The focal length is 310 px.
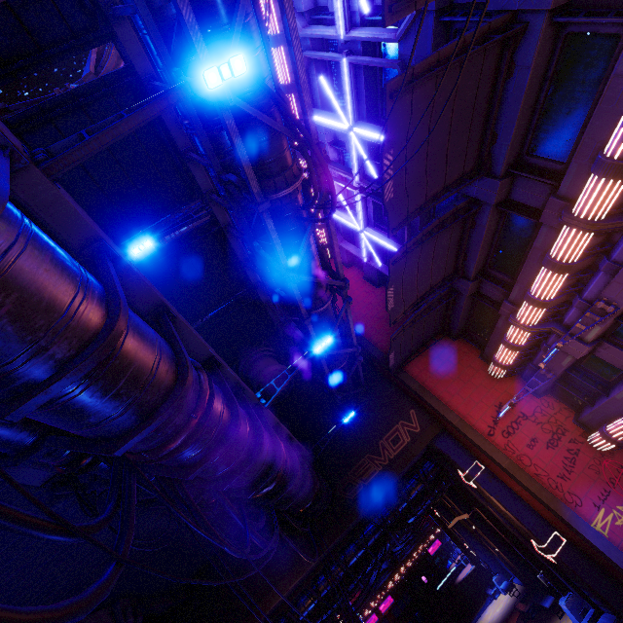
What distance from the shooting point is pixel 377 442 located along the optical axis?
1741 cm

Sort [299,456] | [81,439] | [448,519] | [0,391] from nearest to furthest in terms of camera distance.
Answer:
[0,391] → [81,439] → [299,456] → [448,519]

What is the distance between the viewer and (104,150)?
927 cm

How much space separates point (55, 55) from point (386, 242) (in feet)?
45.3

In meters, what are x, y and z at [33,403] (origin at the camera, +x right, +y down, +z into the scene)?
(-2.81, 0.93, 3.14)

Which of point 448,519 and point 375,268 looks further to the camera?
point 448,519

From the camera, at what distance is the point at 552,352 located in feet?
30.5

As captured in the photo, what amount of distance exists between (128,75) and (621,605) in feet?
82.6

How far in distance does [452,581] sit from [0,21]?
6254 centimetres

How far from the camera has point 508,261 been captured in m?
12.7

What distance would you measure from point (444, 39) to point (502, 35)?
2.81 m

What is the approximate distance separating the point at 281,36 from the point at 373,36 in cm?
562

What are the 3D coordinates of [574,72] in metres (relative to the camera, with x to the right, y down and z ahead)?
(6.55, -5.95, 7.75)

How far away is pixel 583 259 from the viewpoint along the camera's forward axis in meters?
9.55

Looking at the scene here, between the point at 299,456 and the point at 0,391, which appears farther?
the point at 299,456

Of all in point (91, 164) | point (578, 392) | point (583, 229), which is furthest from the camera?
point (578, 392)

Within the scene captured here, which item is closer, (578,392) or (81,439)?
(81,439)

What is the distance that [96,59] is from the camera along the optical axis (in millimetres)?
12719

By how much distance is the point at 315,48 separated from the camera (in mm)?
13023

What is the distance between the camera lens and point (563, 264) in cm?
960

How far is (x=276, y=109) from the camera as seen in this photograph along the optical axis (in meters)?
6.95

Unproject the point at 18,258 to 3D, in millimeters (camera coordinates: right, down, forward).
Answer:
(-2657, -480, 2820)

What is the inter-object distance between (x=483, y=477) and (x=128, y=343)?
1780cm
